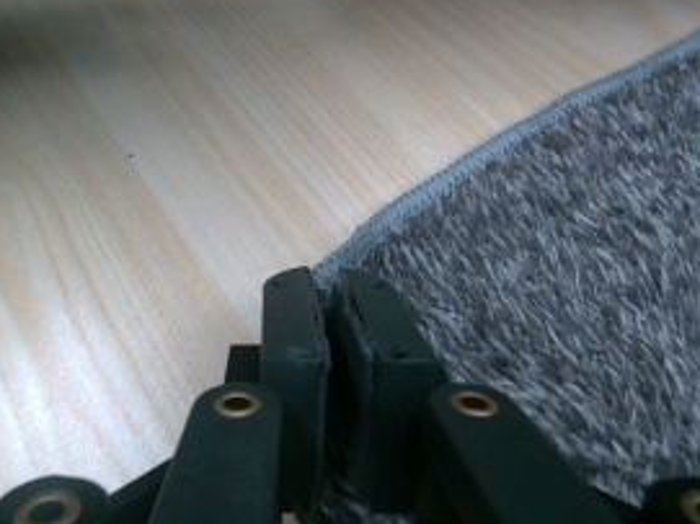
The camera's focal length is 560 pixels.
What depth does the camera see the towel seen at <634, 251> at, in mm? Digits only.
110
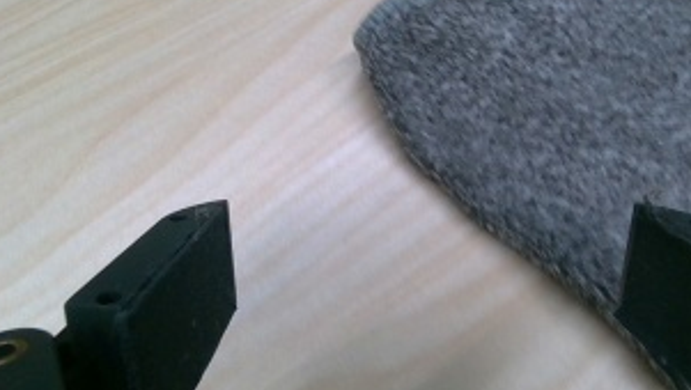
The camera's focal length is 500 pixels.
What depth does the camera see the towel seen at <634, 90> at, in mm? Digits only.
157
